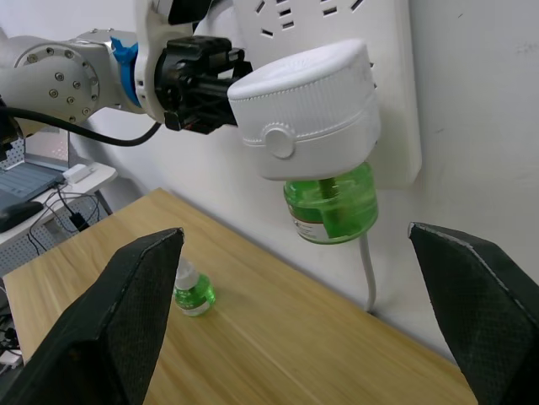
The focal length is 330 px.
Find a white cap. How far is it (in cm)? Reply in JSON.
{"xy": [188, 276], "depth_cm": 40.2}
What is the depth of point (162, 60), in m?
0.205
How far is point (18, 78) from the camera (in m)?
0.202
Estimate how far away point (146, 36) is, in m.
0.196
